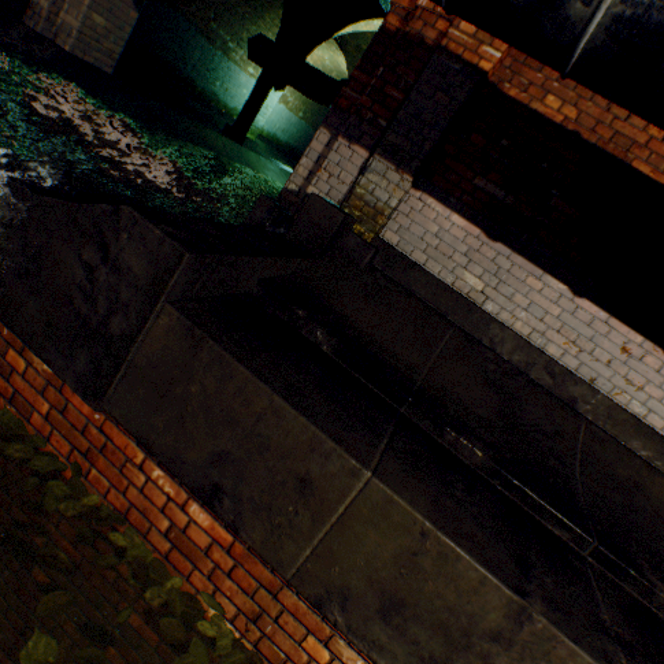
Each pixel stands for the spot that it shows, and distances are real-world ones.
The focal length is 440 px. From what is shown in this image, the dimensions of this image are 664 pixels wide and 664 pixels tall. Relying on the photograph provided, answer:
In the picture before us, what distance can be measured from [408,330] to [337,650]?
6.91ft

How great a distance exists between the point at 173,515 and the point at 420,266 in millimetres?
2732

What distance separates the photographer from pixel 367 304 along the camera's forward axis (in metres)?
3.55

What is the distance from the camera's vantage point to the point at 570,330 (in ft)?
12.1

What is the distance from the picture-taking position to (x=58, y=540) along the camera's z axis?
105 inches

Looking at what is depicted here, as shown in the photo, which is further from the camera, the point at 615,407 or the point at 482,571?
the point at 615,407

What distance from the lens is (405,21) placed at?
3.75 metres

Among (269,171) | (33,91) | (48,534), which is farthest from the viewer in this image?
(269,171)

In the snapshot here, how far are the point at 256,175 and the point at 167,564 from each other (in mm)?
8389

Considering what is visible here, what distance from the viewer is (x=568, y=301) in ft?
12.0

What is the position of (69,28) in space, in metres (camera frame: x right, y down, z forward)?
(-3.03, -3.53, 4.85)

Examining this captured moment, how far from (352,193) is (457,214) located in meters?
0.96

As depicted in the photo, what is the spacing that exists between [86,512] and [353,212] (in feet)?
9.63

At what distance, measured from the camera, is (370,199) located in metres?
3.85

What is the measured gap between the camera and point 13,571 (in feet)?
9.22

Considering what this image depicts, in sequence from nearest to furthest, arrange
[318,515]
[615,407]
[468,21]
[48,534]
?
[468,21] → [318,515] → [48,534] → [615,407]

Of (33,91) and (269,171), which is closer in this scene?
(33,91)

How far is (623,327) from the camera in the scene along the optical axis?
11.7 ft

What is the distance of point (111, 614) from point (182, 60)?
14936 millimetres

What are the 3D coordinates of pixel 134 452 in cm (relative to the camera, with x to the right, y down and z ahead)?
(-104, 62, 239)

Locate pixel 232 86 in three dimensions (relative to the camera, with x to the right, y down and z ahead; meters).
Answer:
(-3.67, -9.09, 15.54)

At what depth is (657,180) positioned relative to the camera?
3.32 meters

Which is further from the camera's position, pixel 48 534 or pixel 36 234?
pixel 48 534
